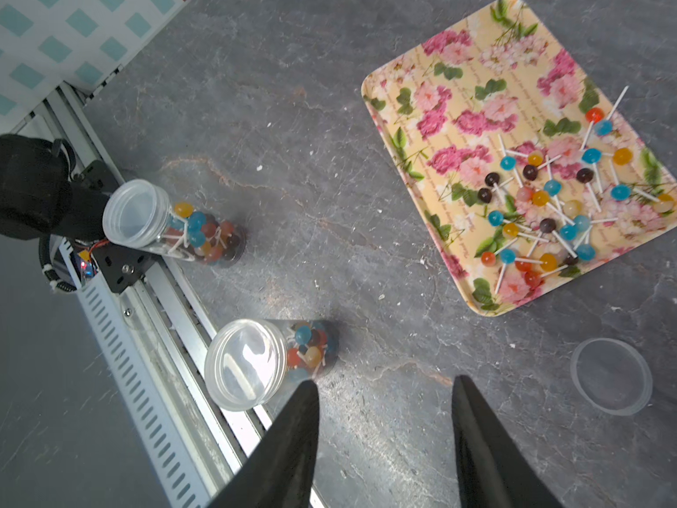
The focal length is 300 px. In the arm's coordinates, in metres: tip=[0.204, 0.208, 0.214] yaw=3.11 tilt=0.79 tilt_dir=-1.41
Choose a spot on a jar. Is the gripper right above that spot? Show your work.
Jar: at (160, 227)
Spot straight below the gripper: (423, 360)
Error right in the image ≈ -0.218 m
Error up in the image ≈ 0.102 m
Image right, in the arm's axes = (cos(yaw), sin(yaw)) = (cos(3.11), sin(3.11)) = (-1.000, 0.032)
Image up, in the arm's axes = (-sin(yaw), cos(yaw)) = (-0.032, -1.000)
Move = error right * image right + error up * image up = -0.218 * (-1.000, 0.032) + 0.102 * (-0.032, -1.000) = (0.215, -0.109) m
New position = tip + move = (0.204, 0.208) + (0.215, -0.109) = (0.419, 0.099) m
Distance to move = sqrt(0.215^2 + (-0.109)^2) = 0.241 m
Lined up (within 0.02 m)? 0.241 >= 0.02, so no
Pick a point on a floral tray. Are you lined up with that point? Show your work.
Floral tray: at (489, 81)
Spot straight below the gripper: (423, 360)
Error right in the image ≈ 0.087 m
Error up in the image ≈ 0.283 m
Image right, in the arm's axes = (cos(yaw), sin(yaw)) = (cos(3.11), sin(3.11)) = (-1.000, 0.032)
Image up, in the arm's axes = (-sin(yaw), cos(yaw)) = (-0.032, -1.000)
Move = error right * image right + error up * image up = 0.087 * (-1.000, 0.032) + 0.283 * (-0.032, -1.000) = (-0.096, -0.280) m
New position = tip + move = (0.204, 0.208) + (-0.096, -0.280) = (0.108, -0.072) m
Distance to move = sqrt((-0.096)^2 + (-0.280)^2) = 0.296 m
Lined up (within 0.02 m)? 0.296 >= 0.02, so no
